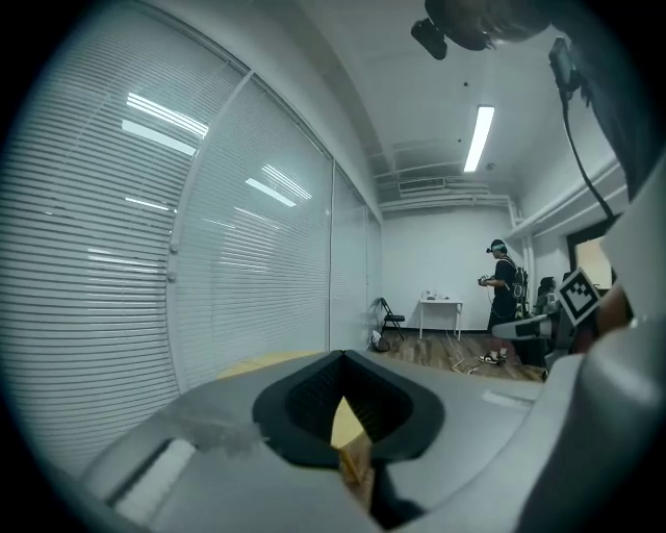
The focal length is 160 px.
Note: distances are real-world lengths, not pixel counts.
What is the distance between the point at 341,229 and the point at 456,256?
2.78 metres

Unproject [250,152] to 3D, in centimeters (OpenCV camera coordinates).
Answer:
(-48.9, -67.2, 71.9)

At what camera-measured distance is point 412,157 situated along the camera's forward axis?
7.907 feet

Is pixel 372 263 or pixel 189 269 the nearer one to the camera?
pixel 189 269

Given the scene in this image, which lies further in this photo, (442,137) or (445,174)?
(445,174)

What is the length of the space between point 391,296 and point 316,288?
2.52 meters

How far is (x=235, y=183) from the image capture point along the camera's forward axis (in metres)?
0.67

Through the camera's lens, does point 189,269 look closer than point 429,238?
Yes

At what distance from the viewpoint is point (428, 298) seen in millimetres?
2979

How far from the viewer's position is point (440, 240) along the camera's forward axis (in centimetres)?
302.6

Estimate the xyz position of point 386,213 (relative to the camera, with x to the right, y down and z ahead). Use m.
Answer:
(1.237, -1.322, 3.559)

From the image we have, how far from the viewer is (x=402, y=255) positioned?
3323 mm

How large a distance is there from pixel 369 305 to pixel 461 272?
218.1 centimetres

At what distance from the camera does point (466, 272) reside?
2750 mm

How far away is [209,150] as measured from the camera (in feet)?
1.71

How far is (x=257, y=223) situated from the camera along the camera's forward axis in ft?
2.63

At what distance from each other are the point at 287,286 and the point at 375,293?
2.13 metres

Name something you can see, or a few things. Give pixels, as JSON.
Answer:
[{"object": "table", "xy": [260, 364]}]
